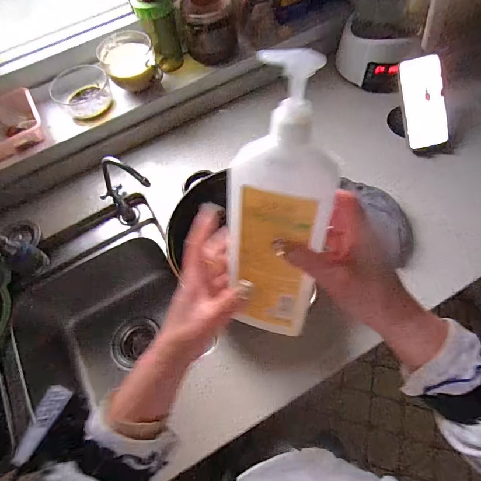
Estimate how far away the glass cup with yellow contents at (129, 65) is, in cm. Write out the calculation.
Opposite edges: (116, 32), (140, 92)
Actual size across the line of sight ≈ 13.0 cm
Size in pixels = √((140 - 116)² + (92 - 32)²) = 65 px
Focal length ≈ 340 px
Distance from the camera = focal length × actual size / size in pixels = 340 × 13.0 / 65 = 68.0 cm
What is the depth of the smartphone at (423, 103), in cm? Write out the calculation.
Opposite edges: (418, 57), (429, 151)
Actual size across the line of sight ≈ 17.8 cm
Size in pixels = √((429 - 418)² + (151 - 57)²) = 95 px
Distance from the camera = focal length × actual size / size in pixels = 340 × 17.8 / 95 = 63.7 cm
